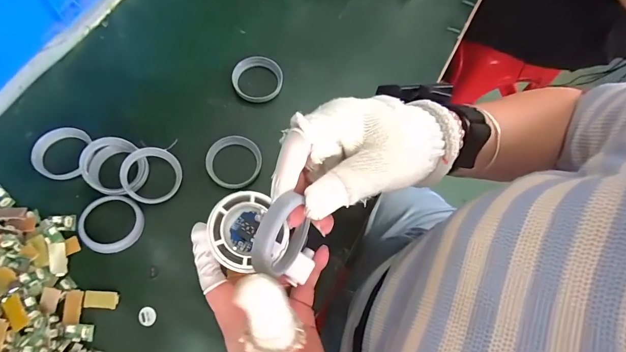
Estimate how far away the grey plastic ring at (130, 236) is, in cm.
34.0
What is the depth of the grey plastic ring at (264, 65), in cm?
40.7
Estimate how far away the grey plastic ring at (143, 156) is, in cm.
36.0
